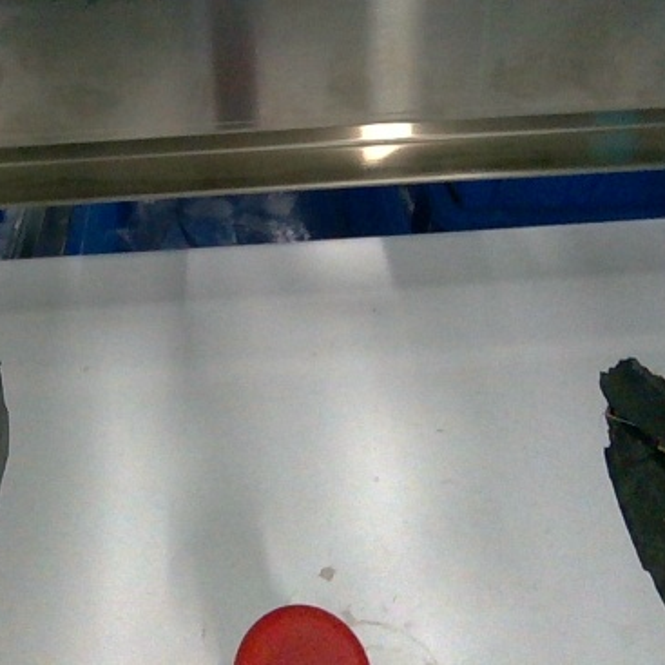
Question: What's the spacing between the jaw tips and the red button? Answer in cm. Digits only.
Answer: 13.8

